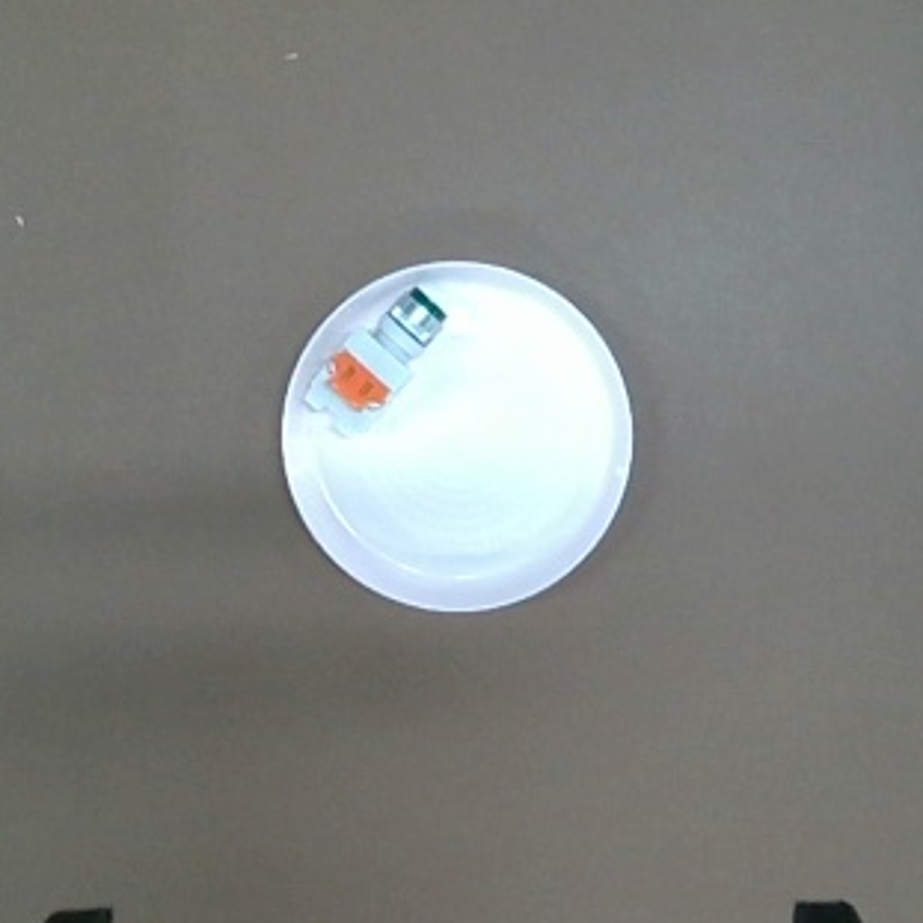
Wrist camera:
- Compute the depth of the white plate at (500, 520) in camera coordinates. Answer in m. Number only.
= 0.624
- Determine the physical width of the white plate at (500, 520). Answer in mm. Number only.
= 186
